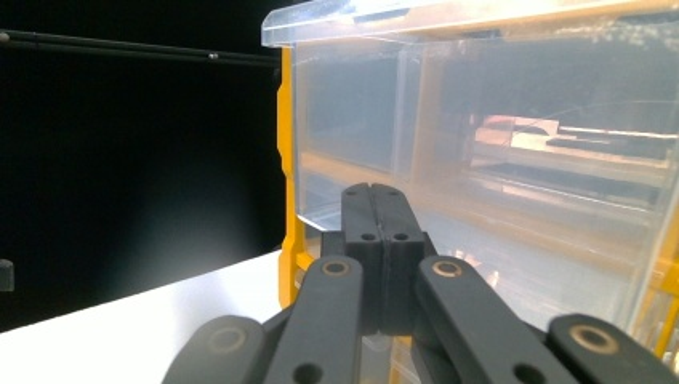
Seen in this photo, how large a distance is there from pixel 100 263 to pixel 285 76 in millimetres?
1128

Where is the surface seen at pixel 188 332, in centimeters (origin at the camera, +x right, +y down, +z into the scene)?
(-16.8, 15.6, 38.7)

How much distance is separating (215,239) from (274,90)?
0.65m

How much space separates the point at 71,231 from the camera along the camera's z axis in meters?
1.03

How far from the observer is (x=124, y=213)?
3.668ft

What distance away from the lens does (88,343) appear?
14.32 inches

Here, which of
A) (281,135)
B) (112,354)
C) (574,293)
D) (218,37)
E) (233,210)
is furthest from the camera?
(233,210)

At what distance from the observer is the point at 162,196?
1.19 meters

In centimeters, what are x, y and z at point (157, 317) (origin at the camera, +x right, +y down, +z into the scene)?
(-21.4, 14.8, 40.9)

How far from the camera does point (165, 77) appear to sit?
1.14m

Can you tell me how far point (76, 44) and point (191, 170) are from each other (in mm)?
486

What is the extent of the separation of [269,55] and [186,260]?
2.819 ft

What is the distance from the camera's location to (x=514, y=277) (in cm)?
17.3

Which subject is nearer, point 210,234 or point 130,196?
point 130,196

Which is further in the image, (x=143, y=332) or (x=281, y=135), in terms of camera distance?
(x=143, y=332)

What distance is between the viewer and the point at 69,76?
958mm

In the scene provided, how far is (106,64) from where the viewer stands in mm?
1012

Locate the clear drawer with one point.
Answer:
[497,127]
